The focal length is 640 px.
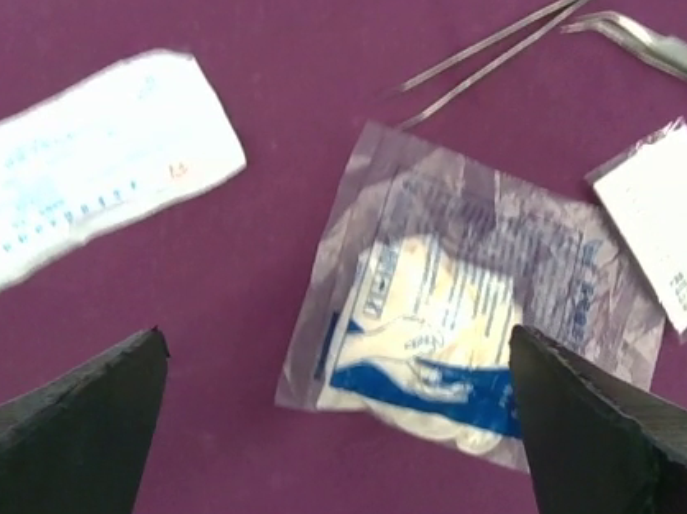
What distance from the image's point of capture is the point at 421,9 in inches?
9.25

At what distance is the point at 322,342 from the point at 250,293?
3.1 centimetres

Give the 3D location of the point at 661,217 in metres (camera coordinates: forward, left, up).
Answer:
(0.235, -0.120, 0.015)

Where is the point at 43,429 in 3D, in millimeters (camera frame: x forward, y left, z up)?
(93, 42, -24)

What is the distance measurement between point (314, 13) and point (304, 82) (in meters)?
0.026

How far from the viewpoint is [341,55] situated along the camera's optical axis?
234 millimetres

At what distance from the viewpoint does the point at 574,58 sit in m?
0.237

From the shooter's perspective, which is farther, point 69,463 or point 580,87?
point 580,87

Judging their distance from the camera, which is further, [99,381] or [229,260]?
[229,260]

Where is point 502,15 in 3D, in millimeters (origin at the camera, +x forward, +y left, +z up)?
(236, -60, 92)

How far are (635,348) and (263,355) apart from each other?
0.453 feet

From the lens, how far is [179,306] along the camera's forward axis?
0.757 feet

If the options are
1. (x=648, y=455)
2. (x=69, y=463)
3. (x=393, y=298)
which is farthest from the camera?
(x=393, y=298)

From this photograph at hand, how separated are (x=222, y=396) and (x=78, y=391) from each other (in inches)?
5.06

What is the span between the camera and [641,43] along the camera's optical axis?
23.6cm

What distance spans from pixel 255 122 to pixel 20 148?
0.270 ft

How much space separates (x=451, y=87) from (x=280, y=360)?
0.387ft

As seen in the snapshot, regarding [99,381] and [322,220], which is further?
[322,220]

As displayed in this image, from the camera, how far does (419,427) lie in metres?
0.231

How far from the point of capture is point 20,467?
87mm

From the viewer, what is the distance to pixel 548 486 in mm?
119

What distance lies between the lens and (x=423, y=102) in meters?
0.234

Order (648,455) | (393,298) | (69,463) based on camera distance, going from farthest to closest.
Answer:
(393,298)
(69,463)
(648,455)
